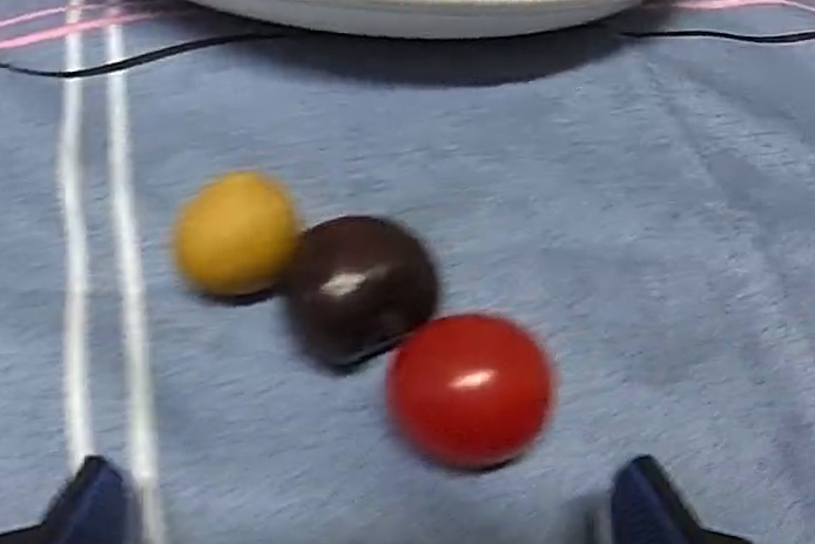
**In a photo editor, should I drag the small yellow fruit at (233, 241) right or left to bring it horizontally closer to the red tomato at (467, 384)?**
Right

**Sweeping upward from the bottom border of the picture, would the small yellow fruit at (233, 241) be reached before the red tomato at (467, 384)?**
No

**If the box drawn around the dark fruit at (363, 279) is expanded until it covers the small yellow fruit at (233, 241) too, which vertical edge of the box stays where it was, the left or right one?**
Right

